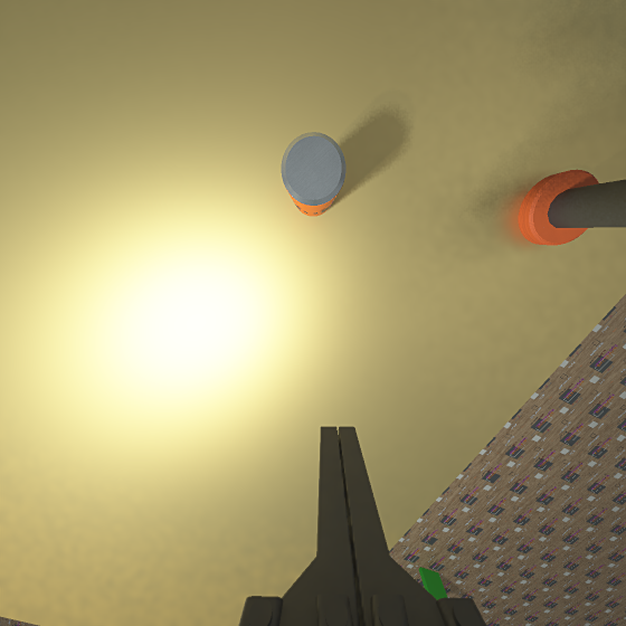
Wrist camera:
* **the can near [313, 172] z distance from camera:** 193 millimeters
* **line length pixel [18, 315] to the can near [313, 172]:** 502 millimeters
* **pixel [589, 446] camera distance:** 1418 millimeters
